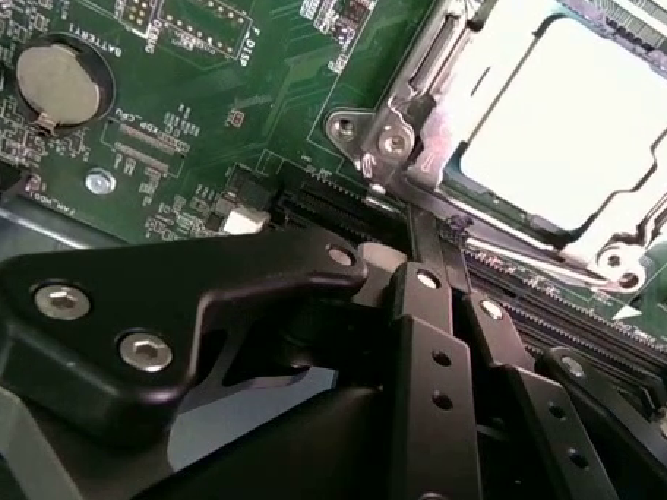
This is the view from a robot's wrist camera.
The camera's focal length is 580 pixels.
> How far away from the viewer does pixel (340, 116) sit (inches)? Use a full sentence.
Pixel (340, 116) sits 5.8 inches from the camera.
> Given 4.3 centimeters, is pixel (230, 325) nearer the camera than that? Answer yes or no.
no
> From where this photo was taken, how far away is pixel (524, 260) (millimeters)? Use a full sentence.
Along the camera's viewing axis, pixel (524, 260) is 162 millimeters out.
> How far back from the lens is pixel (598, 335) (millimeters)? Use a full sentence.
Looking through the camera, pixel (598, 335) is about 172 millimeters away.
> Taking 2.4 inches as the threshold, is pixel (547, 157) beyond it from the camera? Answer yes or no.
yes
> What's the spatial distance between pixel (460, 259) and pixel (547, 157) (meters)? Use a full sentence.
The real-world distance between pixel (460, 259) and pixel (547, 157) is approximately 0.034 meters.
